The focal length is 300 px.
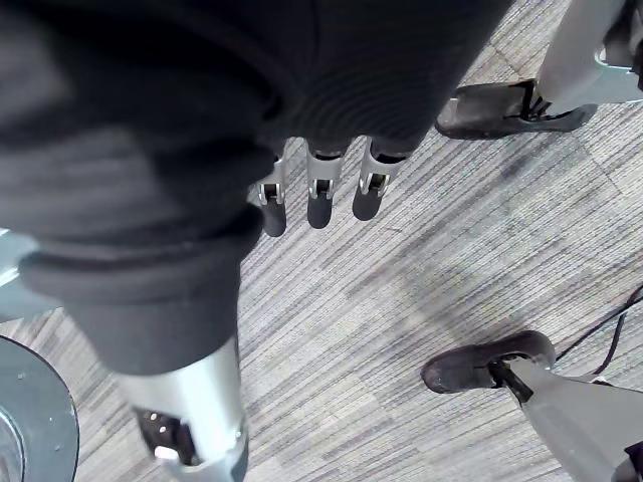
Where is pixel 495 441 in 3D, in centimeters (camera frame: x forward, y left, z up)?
(51.7, -31.1, -32.0)

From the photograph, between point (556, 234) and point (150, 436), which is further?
point (556, 234)

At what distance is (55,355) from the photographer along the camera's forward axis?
2.564 feet

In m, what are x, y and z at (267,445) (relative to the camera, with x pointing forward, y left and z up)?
(0.646, 0.098, -0.407)

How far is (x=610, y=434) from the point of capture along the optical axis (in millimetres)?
246

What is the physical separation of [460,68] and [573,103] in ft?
1.323

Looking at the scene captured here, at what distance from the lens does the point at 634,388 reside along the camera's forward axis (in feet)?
1.475

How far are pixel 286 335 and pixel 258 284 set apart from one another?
0.114 m

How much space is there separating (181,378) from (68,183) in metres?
0.040

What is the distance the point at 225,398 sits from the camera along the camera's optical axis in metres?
0.068

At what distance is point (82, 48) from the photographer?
0.033 meters

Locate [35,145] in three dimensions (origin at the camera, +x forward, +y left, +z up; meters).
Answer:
(0.036, 0.033, 0.013)

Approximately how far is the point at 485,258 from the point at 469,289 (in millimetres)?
55

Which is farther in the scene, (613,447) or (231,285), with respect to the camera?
(613,447)

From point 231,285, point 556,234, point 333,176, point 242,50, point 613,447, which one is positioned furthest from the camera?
point 556,234

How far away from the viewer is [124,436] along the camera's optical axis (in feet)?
2.485

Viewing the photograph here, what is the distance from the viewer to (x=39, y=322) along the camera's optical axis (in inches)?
30.52

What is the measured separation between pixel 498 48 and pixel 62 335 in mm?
1073

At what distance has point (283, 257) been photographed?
0.562m

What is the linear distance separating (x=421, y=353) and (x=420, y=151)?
33.9 centimetres

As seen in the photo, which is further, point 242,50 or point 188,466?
point 188,466

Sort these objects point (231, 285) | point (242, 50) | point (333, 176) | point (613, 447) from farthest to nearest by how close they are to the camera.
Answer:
point (613, 447)
point (333, 176)
point (231, 285)
point (242, 50)

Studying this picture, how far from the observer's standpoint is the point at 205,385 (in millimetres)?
63
